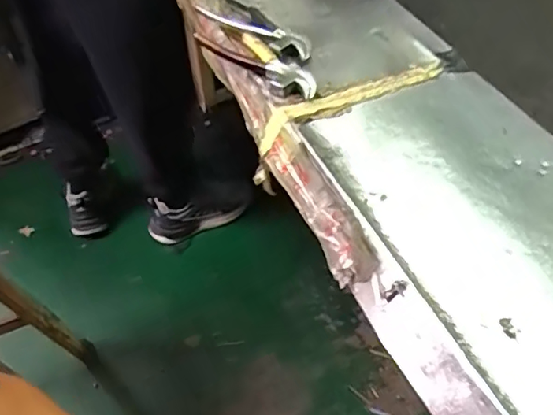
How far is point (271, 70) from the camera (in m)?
0.62
